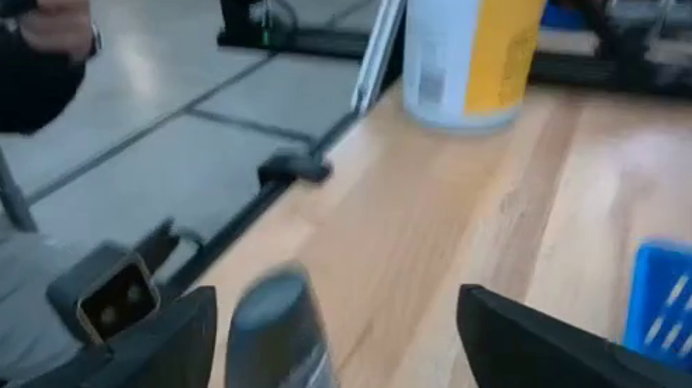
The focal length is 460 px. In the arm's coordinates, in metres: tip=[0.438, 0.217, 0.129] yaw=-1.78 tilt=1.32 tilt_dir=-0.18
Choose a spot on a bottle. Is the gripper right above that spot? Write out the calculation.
Bottle: pixel (282, 367)
Going straight down, the gripper lands: below the picture
Gap right in the picture ≈ -0.017 m
Gap up in the picture ≈ 0.009 m
Picture right, in the arm's axes = (cos(yaw), sin(yaw)) = (cos(-1.78), sin(-1.78)) = (-0.208, -0.978)
Picture up, in the arm's axes = (-sin(yaw), cos(yaw)) = (0.978, -0.208)
Move = gap right * picture right + gap up * picture up = -0.017 * (-0.208, -0.978) + 0.009 * (0.978, -0.208) = (0.012, 0.015) m
Target = tip + move = (0.438, 0.217) + (0.012, 0.015) = (0.450, 0.232) m
Distance to move = sqrt(0.012^2 + 0.015^2) = 0.019 m
Lined up (within 0.02 m)? 0.019 < 0.02, so yes
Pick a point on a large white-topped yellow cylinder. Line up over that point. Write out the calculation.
Large white-topped yellow cylinder: pixel (474, 42)
Going straight down, the gripper lands: below the picture
Gap right in the picture ≈ 0.130 m
Gap up in the picture ≈ 0.294 m
Picture right, in the arm's axes = (cos(yaw), sin(yaw)) = (cos(-1.78), sin(-1.78)) = (-0.208, -0.978)
Picture up, in the arm's axes = (-sin(yaw), cos(yaw)) = (0.978, -0.208)
Move = gap right * picture right + gap up * picture up = 0.130 * (-0.208, -0.978) + 0.294 * (0.978, -0.208) = (0.260, -0.188) m
Target = tip + move = (0.438, 0.217) + (0.260, -0.188) = (0.698, 0.029) m
Distance to move = sqrt(0.260^2 + (-0.188)^2) = 0.321 m
Lined up before the move (within 0.02 m)? 0.321 >= 0.02, so no
